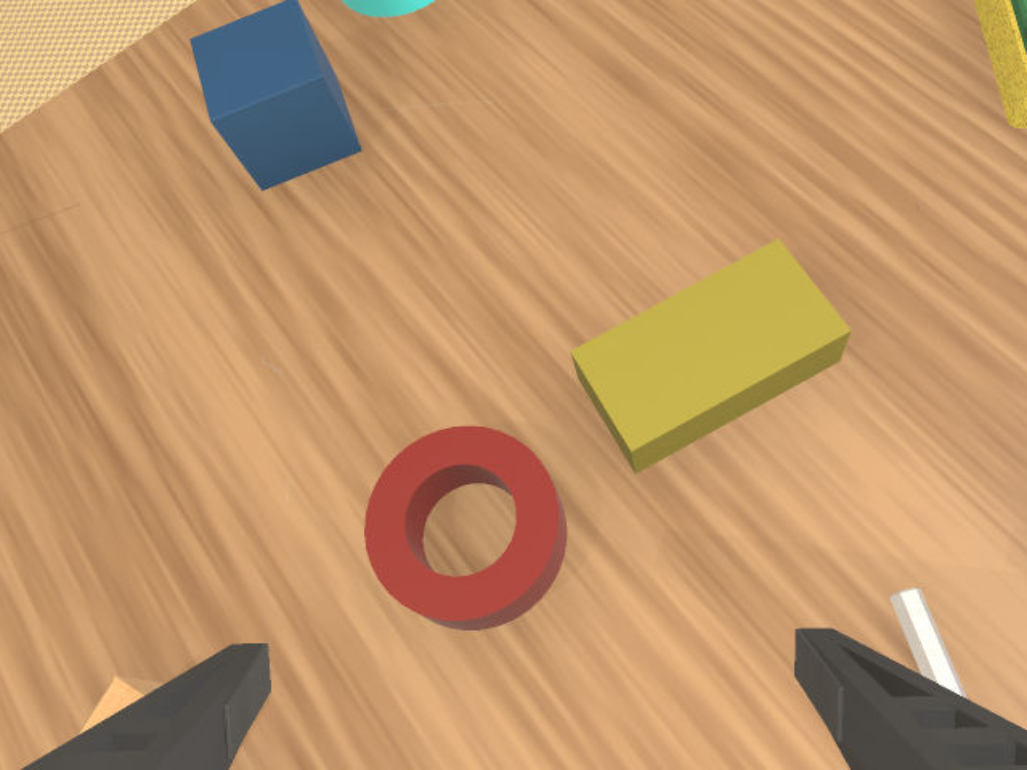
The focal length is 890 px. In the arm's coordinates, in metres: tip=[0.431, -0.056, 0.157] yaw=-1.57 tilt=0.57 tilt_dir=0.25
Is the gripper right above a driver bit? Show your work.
Driver bit: pixel (925, 639)
Spot straight below the gripper: (598, 702)
Gap right in the image ≈ 0.085 m
Gap up in the image ≈ 0.012 m
Image right, in the arm's axes = (cos(yaw), sin(yaw)) = (cos(-1.57), sin(-1.57)) = (0.001, -1.000)
Image up, in the arm's axes = (-sin(yaw), cos(yaw)) = (1.000, 0.001)
Move = gap right · image right + gap up · image up = 0.085 · (0.001, -1.000) + 0.012 · (1.000, 0.001) = (0.012, -0.085) m
Target = tip + move = (0.431, -0.056) + (0.012, -0.085) = (0.443, -0.141) m
Length of the move = √(0.012² + (-0.085)²) = 0.086 m
Lined up (within 0.02 m)? 0.086 ≥ 0.02, so no
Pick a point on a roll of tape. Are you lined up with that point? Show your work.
Roll of tape: pixel (414, 504)
Spot straight below the gripper: (598, 702)
Gap right in the image ≈ -0.049 m
Gap up in the image ≈ 0.056 m
Image right, in the arm's axes = (cos(yaw), sin(yaw)) = (cos(-1.57), sin(-1.57)) = (0.001, -1.000)
Image up, in the arm's axes = (-sin(yaw), cos(yaw)) = (1.000, 0.001)
Move = gap right · image right + gap up · image up = -0.049 · (0.001, -1.000) + 0.056 · (1.000, 0.001) = (0.056, 0.049) m
Target = tip + move = (0.431, -0.056) + (0.056, 0.049) = (0.487, -0.007) m
Length of the move = √(0.056² + 0.049²) = 0.074 m
Lined up (within 0.02 m)? 0.074 ≥ 0.02, so no
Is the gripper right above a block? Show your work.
Block: pixel (710, 355)
Spot straight below the gripper: (598, 702)
Gap right in the image ≈ 0.039 m
Gap up in the image ≈ 0.091 m
Image right, in the arm's axes = (cos(yaw), sin(yaw)) = (cos(-1.57), sin(-1.57)) = (0.001, -1.000)
Image up, in the arm's axes = (-sin(yaw), cos(yaw)) = (1.000, 0.001)
Move = gap right · image right + gap up · image up = 0.039 · (0.001, -1.000) + 0.091 · (1.000, 0.001) = (0.091, -0.039) m
Target = tip + move = (0.431, -0.056) + (0.091, -0.039) = (0.522, -0.095) m
Length of the move = √(0.091² + (-0.039)²) = 0.099 m
Lined up (within 0.02 m)? 0.099 ≥ 0.02, so no
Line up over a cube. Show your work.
Cube: pixel (275, 95)
Spot straight below the gripper: (598, 702)
Gap right in the image ≈ -0.093 m
Gap up in the image ≈ 0.191 m
Image right, in the arm's axes = (cos(yaw), sin(yaw)) = (cos(-1.57), sin(-1.57)) = (0.001, -1.000)
Image up, in the arm's axes = (-sin(yaw), cos(yaw)) = (1.000, 0.001)
Move = gap right · image right + gap up · image up = -0.093 · (0.001, -1.000) + 0.191 · (1.000, 0.001) = (0.191, 0.093) m
Target = tip + move = (0.431, -0.056) + (0.191, 0.093) = (0.622, 0.037) m
Length of the move = √(0.191² + 0.093²) = 0.212 m
Already lined up (within 0.02 m)? 0.212 ≥ 0.02, so no
